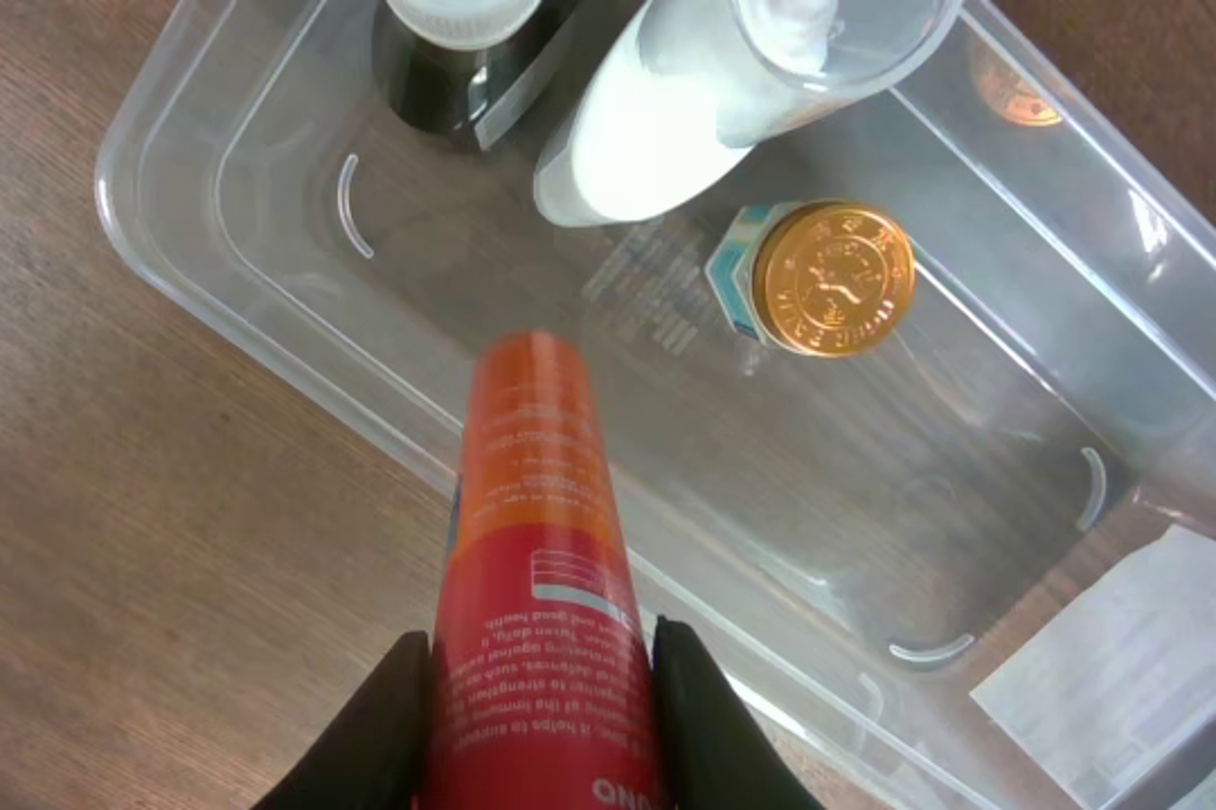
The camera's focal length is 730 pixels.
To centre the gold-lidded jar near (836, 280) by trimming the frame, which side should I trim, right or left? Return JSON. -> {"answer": "left"}
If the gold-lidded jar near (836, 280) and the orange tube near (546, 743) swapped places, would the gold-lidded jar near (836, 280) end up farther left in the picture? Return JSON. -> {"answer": "yes"}
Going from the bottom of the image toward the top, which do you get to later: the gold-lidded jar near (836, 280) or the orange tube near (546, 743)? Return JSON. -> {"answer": "the gold-lidded jar"}
